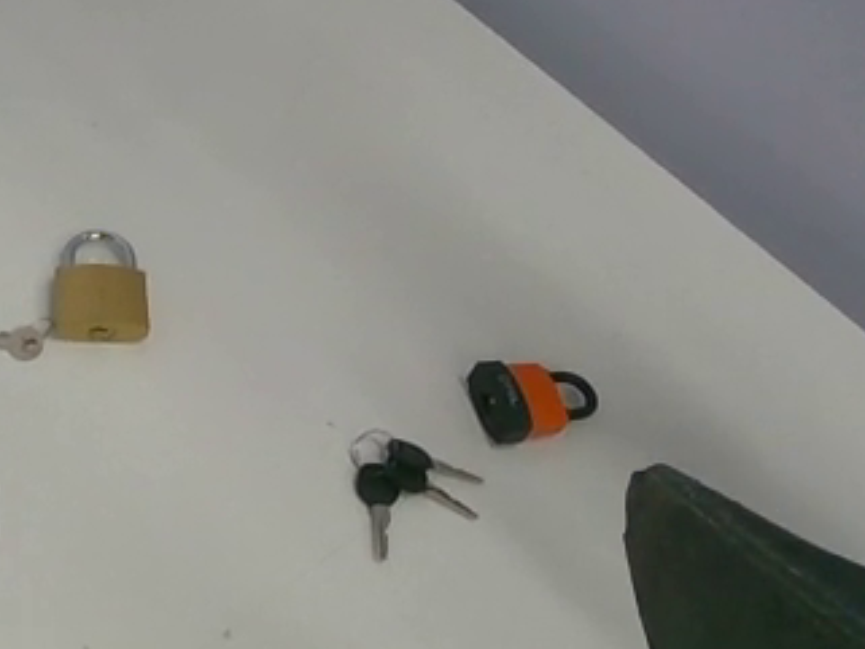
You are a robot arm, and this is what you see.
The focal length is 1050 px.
How far do I need to slide sideways to line up with the brass padlock?
1: right by 5 in
2: left by 5 in
2
Say the depth of the small key @ column 20, row 340.
1: 5 in
2: 43 in
3: 10 in
4: 21 in
4
sideways move needed to align with the small key @ column 20, row 340?
1: right by 6 in
2: left by 6 in
2
What distance along the pointing axis separates the jaws from the brass padlock?
1: 7 in
2: 11 in
2
